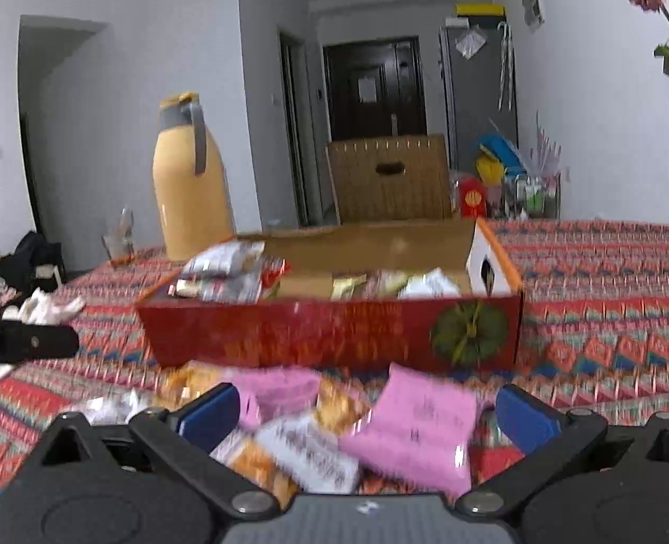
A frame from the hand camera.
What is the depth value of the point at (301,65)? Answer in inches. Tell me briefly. The distance from the camera to the point at (301,65) is 151.8 in.
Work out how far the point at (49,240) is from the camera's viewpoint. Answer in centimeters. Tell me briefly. The camera is separated from the point at (49,240) by 355.9 cm.
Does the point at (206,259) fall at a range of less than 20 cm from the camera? no
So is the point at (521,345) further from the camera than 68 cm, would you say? no
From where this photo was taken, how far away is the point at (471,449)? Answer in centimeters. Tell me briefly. The estimated depth of the point at (471,449) from the camera is 21.2 cm.
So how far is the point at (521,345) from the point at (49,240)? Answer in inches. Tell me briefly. The Euclidean distance from the point at (521,345) to the point at (49,240) measures 185.5 in.
